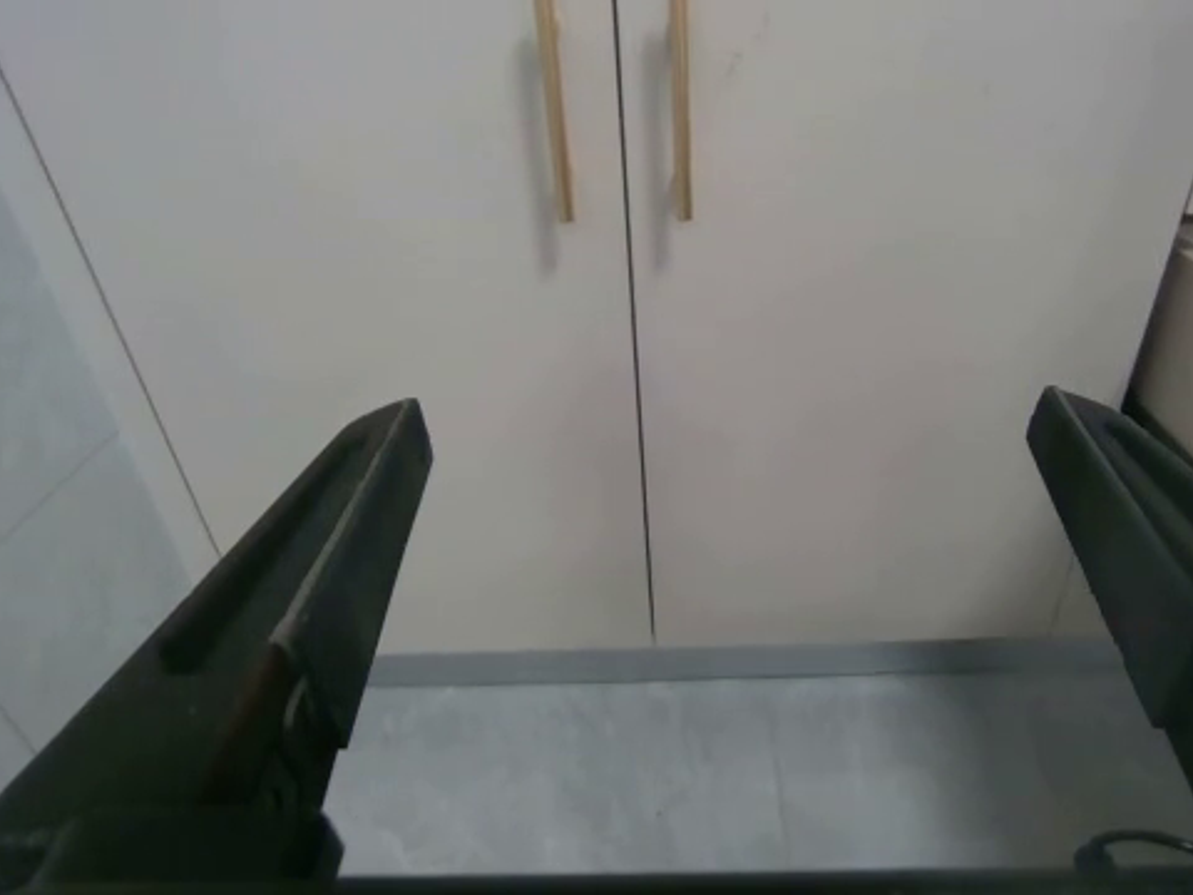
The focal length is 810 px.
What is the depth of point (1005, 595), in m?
0.794
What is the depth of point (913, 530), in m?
0.743
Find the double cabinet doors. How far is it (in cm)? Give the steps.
Position in the image: (876, 299)
Endpoints: (118, 325), (1142, 325)
Apparent span = 1142 - 118 = 1024 px
Physical span ≈ 78.9 cm
Distance from the camera = focal length * physical span / apparent span = 810 * 78.9 / 1024 = 62.4 cm
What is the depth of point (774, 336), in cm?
62.5
